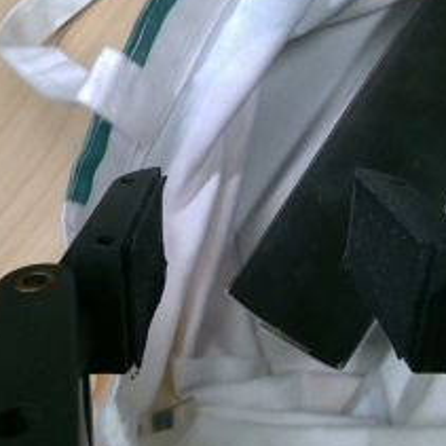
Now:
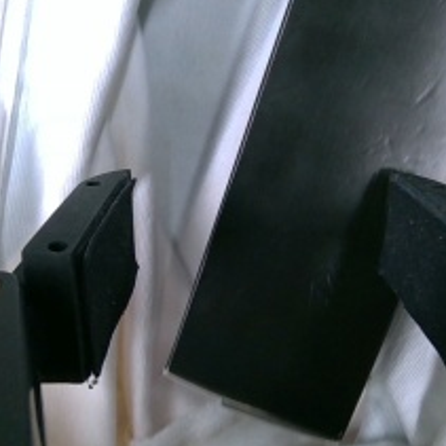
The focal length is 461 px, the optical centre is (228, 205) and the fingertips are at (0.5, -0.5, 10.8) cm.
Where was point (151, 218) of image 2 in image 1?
[234, 202]
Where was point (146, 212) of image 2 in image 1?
[232, 197]
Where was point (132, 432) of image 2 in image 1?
[179, 352]
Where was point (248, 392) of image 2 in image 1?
[279, 322]
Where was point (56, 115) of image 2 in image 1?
[201, 109]
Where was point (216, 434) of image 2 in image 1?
[237, 381]
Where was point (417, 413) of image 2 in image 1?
[401, 392]
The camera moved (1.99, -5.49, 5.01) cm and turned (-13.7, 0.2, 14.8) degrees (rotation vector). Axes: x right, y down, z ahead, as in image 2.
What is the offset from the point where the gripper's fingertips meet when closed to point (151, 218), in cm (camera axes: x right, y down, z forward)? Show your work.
In image 1: (234, 202)
Lens distortion: small
With the camera's turn undone = (234, 202) rotated by (13.7, -0.2, -14.8) degrees = (217, 89)
Disparity in y = 89 − 218 = -129 px
Pixels from centre = 89 − 205 = -116 px
Depth = (focal length × move down − pixels from centre × move ahead) / disparity = (461 × (-5.49) − (-116) × 5.01) / (-129) = (-2530.89 − (-581.16)) / (-129) = -1949.73 / (-129) = 15.1 cm
Right of the camera = (x − centre x) × depth / focal length = (151 − 228) × 15.1 / 461 = -2.5 cm
Down from the camera = (y − centre y) × depth / focal length = (218 − 205) × 15.1 / 461 = 0.4 cm
From the fingertips = (right, down, depth) − fingertips = (-2.5, 0.4, 15.1) − (0.5, -0.5, 10.8) = (-3.0, 0.9, 4.3) cm
Between the fingers? no
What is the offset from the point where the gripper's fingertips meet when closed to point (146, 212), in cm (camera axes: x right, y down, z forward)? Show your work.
In image 1: (232, 197)
Lens distortion: small
With the camera's turn undone = (232, 197) rotated by (13.7, -0.2, -14.8) degrees = (214, 85)
Disparity in y = 85 − 212 = -127 px
Pixels from centre = 85 − 205 = -120 px
Depth = (focal length × move down − pixels from centre × move ahead) / disparity = (461 × (-5.49) − (-120) × 5.01) / (-127) = (-2530.89 − (-601.2)) / (-127) = -1929.69 / (-127) = 15.2 cm
Right of the camera = (x − centre x) × depth / focal length = (146 − 228) × 15.2 / 461 = -2.7 cm
Down from the camera = (y − centre y) × depth / focal length = (212 − 205) × 15.2 / 461 = 0.2 cm
From the fingertips = (right, down, depth) − fingertips = (-2.7, 0.2, 15.2) − (0.5, -0.5, 10.8) = (-3.2, 0.7, 4.4) cm
Between the fingers? no
